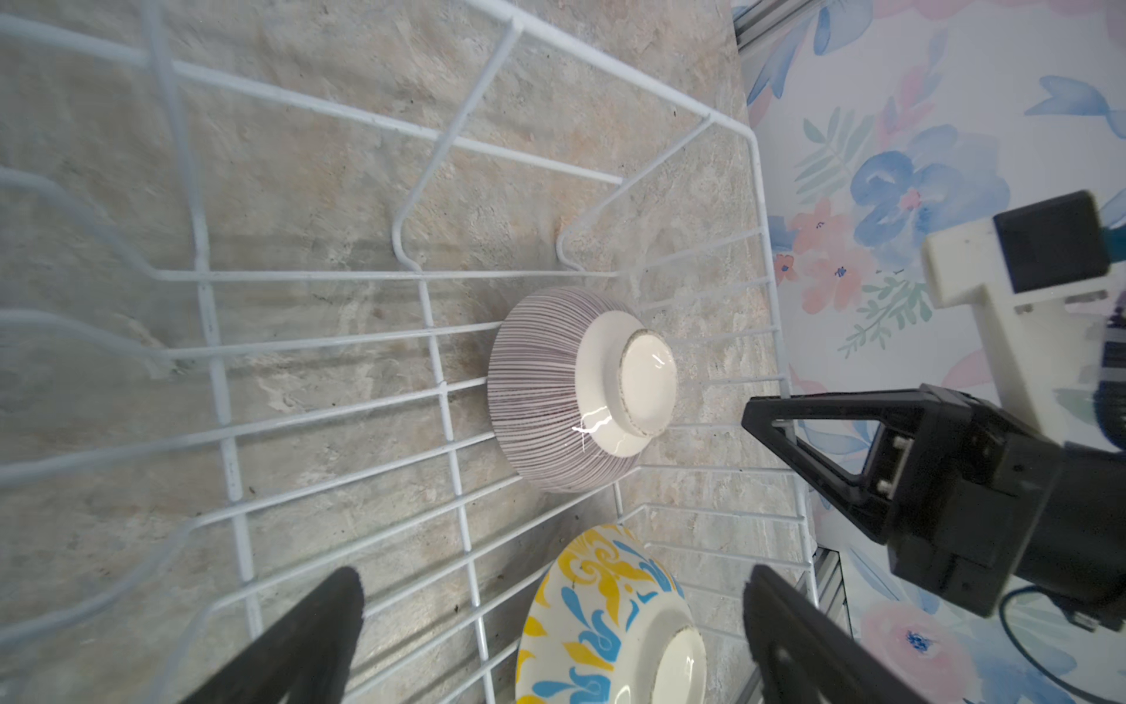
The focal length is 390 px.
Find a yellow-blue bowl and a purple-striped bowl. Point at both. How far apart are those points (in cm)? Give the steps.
Yellow-blue bowl: at (603, 615), depth: about 18.7 cm
Purple-striped bowl: at (567, 395), depth: about 18.0 cm
Gap across the image: about 10.0 cm
Depth gap = 18.7 - 18.0 = 0.7 cm
Distance = sqrt(gap across the image^2 + depth gap^2) = sqrt(10.0^2 + 0.7^2) = 10.0 cm
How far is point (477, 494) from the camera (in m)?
0.215
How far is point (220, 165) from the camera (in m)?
0.157
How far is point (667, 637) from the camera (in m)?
0.189
